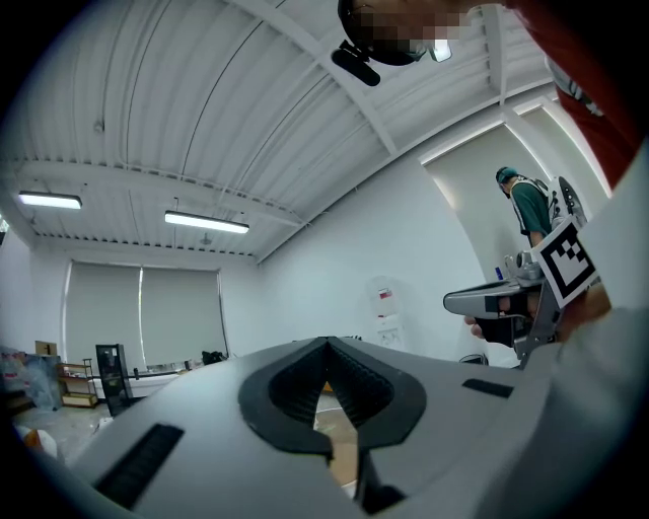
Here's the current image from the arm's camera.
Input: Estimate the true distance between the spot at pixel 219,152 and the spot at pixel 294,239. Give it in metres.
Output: 1.615
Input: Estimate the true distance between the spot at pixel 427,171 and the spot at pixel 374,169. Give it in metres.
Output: 0.596
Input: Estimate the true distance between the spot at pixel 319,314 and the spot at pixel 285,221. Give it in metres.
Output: 1.409
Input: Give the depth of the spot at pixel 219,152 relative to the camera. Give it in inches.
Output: 43.1
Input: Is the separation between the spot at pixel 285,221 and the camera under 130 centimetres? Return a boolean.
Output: False
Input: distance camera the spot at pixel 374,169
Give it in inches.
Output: 62.9
